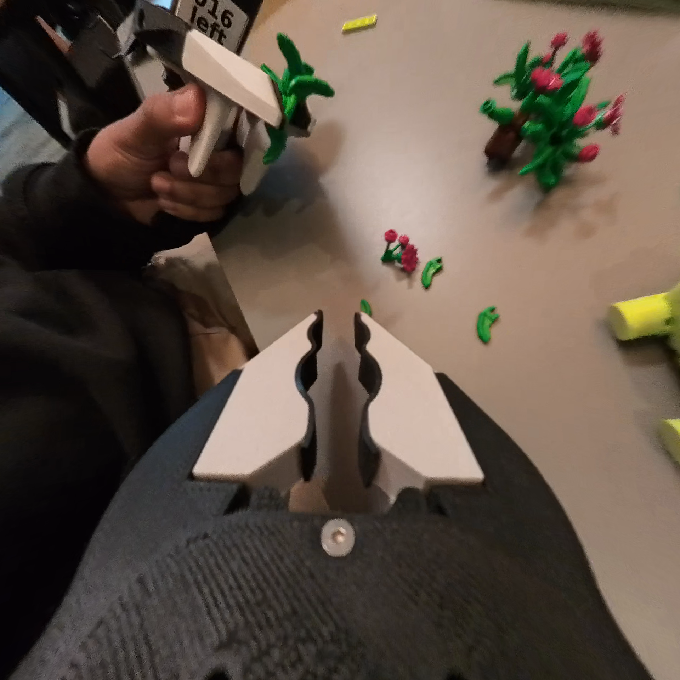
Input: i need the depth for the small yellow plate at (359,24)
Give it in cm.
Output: 25.1
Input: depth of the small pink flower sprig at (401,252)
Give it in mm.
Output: 166
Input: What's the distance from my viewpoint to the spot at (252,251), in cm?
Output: 22.1
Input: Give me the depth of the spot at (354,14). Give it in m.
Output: 0.264
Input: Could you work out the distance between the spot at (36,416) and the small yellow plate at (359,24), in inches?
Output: 14.9
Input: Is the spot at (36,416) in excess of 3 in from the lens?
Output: yes
